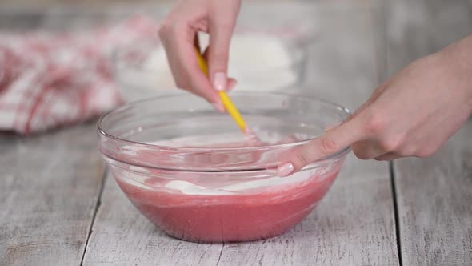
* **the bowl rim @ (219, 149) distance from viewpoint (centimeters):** 94.2
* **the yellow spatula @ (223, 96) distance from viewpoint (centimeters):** 106.4
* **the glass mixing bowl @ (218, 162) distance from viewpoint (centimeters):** 95.0
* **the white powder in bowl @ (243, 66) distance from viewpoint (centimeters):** 133.2
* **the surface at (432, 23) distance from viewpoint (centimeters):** 175.4
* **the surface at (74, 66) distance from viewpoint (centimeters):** 150.5
